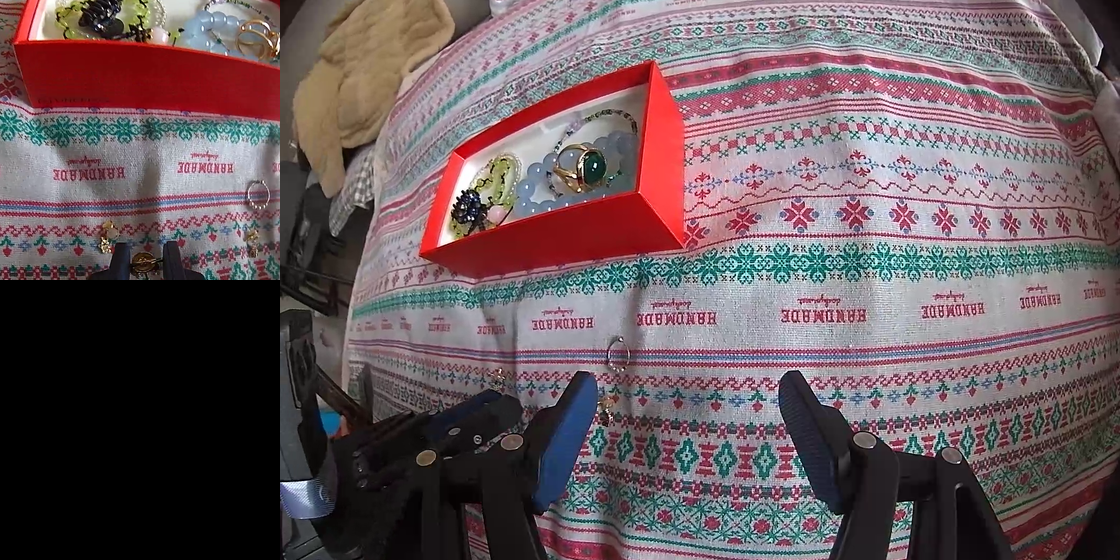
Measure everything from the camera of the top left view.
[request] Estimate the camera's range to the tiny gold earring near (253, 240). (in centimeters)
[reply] 13.9 centimeters
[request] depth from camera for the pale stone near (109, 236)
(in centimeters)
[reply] 12.5 centimeters
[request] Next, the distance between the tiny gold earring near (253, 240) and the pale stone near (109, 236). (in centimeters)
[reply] 8.6 centimeters
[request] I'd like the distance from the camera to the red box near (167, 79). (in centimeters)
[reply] 13.1 centimeters
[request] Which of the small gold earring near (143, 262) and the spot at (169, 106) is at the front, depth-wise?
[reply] The small gold earring near (143, 262)
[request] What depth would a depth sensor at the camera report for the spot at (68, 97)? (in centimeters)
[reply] 14.0 centimeters
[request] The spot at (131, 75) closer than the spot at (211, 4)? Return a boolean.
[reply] True
